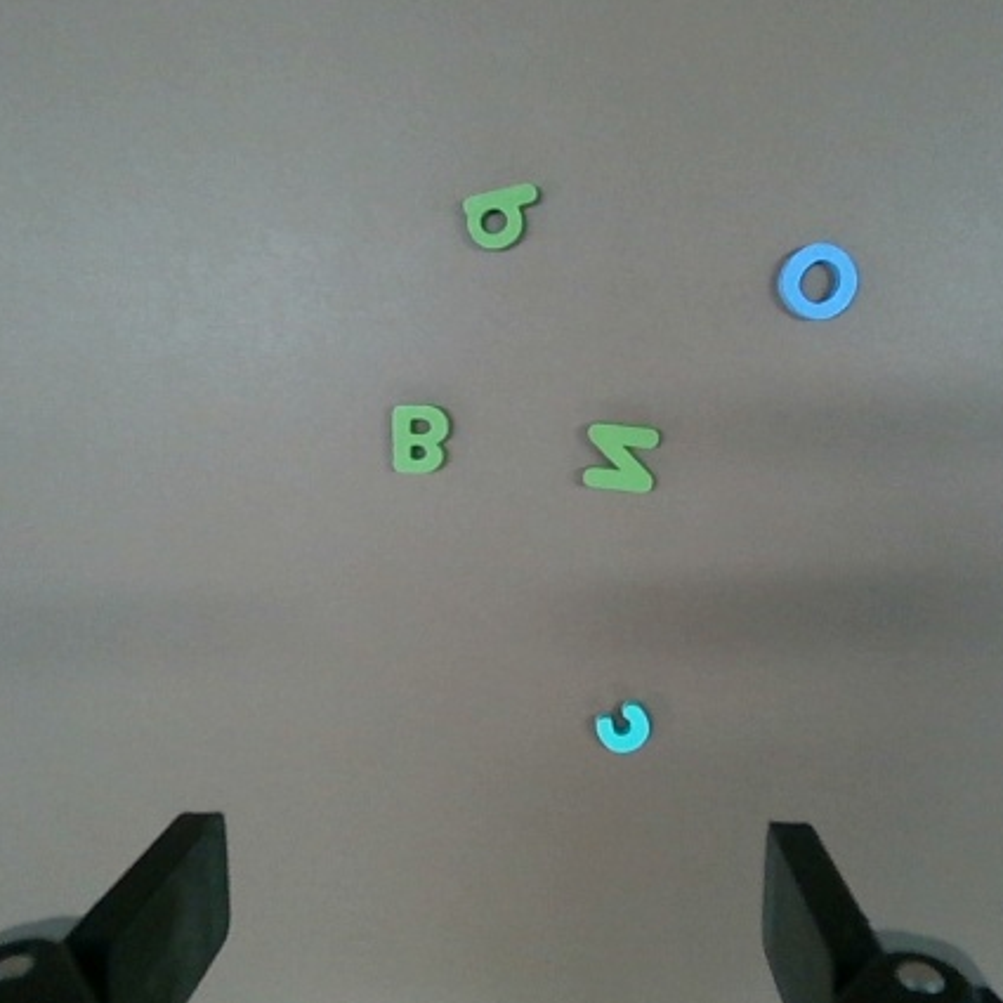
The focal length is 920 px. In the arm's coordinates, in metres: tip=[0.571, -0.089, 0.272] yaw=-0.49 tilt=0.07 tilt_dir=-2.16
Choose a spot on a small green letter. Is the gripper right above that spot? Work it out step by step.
Small green letter: pixel (418, 425)
Spot straight below the gripper: (537, 563)
Gap right in the image ≈ -0.053 m
Gap up in the image ≈ 0.067 m
Image right, in the arm's axes = (cos(yaw), sin(yaw)) = (cos(-0.49), sin(-0.49)) = (0.882, -0.471)
Image up, in the arm's axes = (-sin(yaw), cos(yaw)) = (0.471, 0.882)
Move = gap right × image right + gap up × image up = -0.053 × (0.882, -0.471) + 0.067 × (0.471, 0.882) = (-0.015, 0.084) m
Target = tip + move = (0.571, -0.089) + (-0.015, 0.084) = (0.556, -0.005) m
Distance to move = √((-0.015)² + 0.084²) = 0.085 m
Lined up (within 0.02 m)? 0.085 ≥ 0.02, so no
